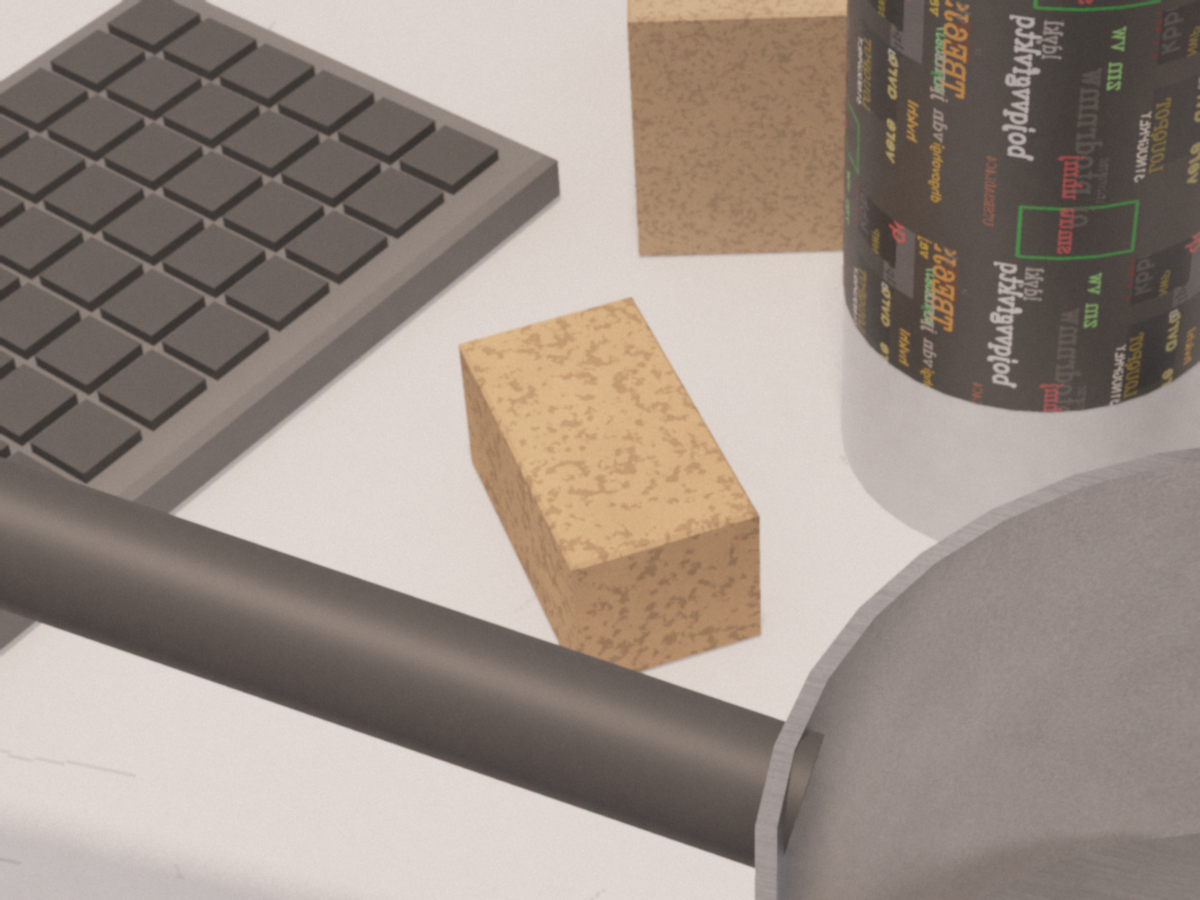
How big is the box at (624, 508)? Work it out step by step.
True size ≈ 7.5 cm
Endpoints: (536, 323), (695, 654)
Size in pixels = √((695 - 536)² + (654 - 323)²) = 367 px
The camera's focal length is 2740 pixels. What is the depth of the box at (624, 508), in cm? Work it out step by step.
Depth = focal length × true size / size in pixels = 2740 × 7.5 / 367 = 56.0 cm
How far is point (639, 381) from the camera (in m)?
0.537
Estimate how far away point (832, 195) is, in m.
0.605
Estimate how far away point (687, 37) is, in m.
0.576
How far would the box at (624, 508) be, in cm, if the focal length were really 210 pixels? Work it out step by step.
Depth = focal length × true size / size in pixels = 210 × 7.5 / 367 = 4.3 cm
